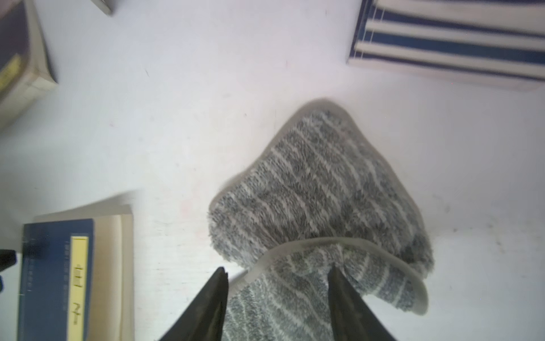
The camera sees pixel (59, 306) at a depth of 0.17 m.
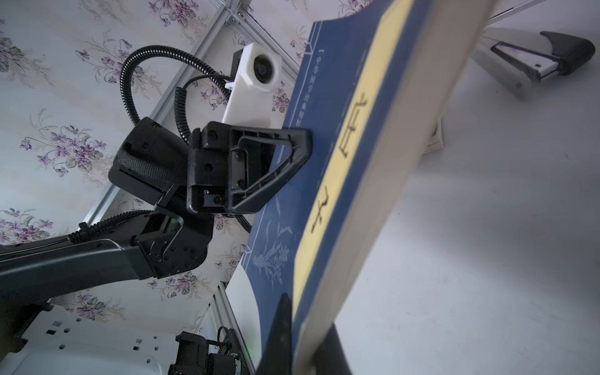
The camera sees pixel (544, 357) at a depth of 0.17 m.
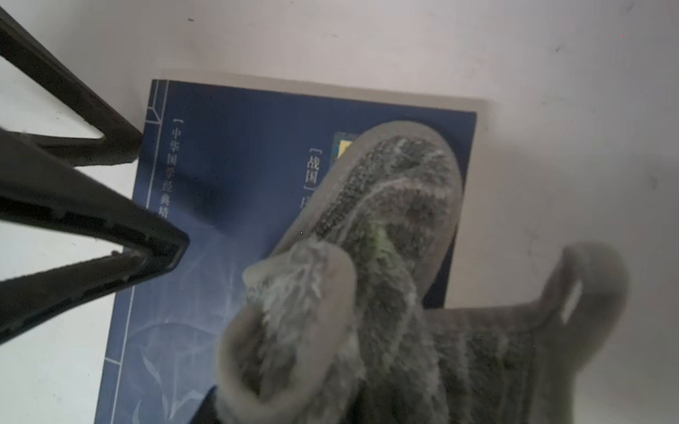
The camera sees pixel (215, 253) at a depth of 0.15 m.
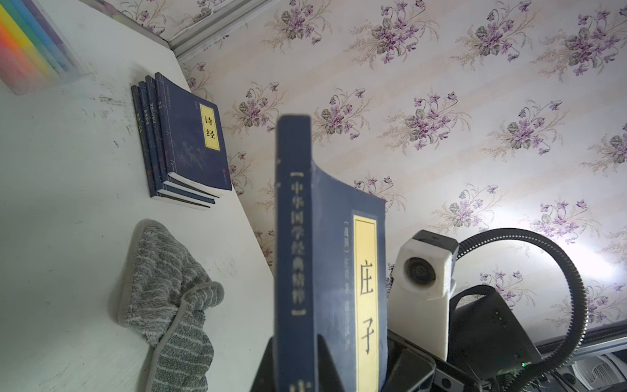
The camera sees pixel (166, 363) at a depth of 0.29 m.
